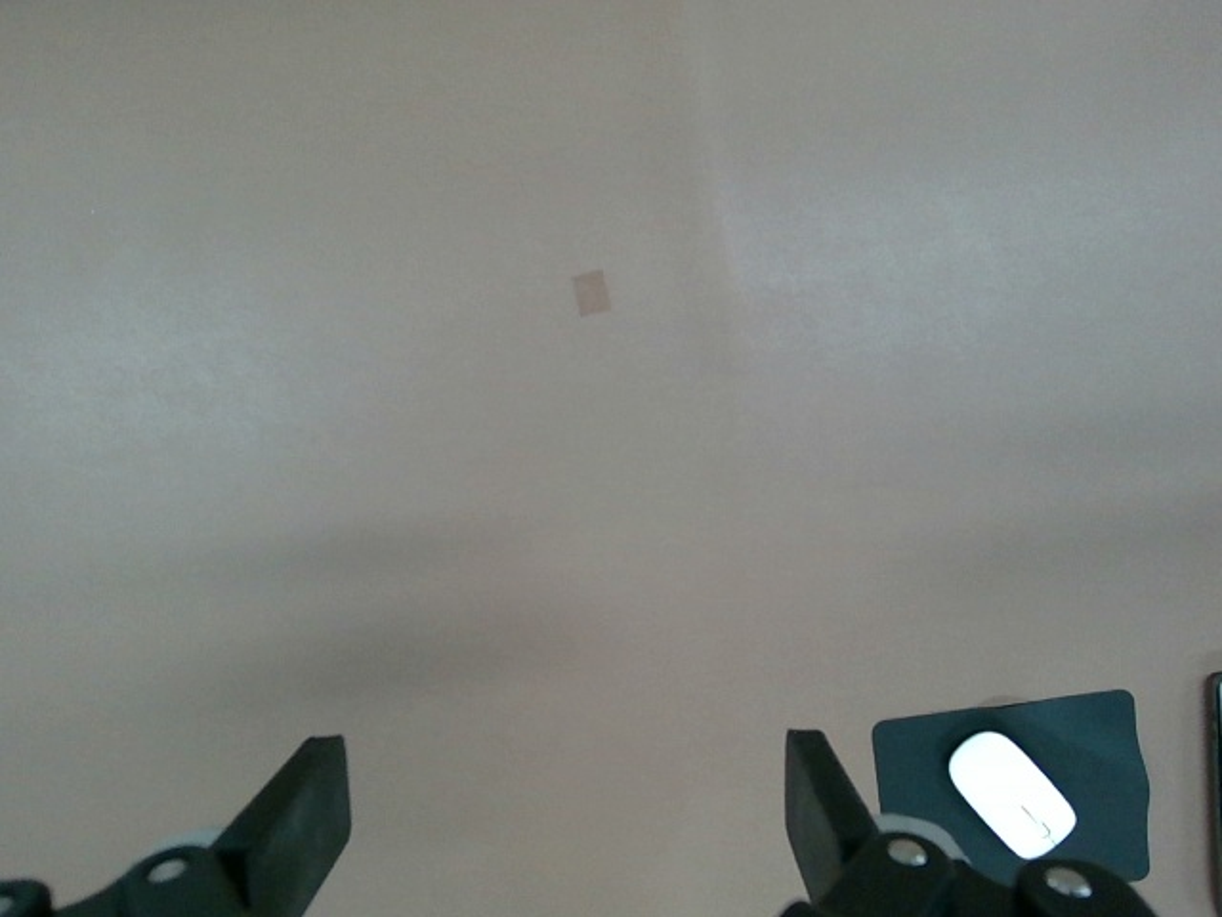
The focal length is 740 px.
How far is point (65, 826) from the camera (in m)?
0.59
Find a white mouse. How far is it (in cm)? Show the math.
Position in the image: (1012, 793)
Opposite edges: (964, 743), (1057, 844)
Size in pixels = sqrt((1057 - 964)**2 + (844 - 743)**2) = 137 px
Real size ~ 10.8 cm
Depth = focal length * real size / size in pixels = 740 * 10.8 / 137 = 58.3 cm
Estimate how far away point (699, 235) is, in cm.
53.8
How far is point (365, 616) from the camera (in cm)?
56.9
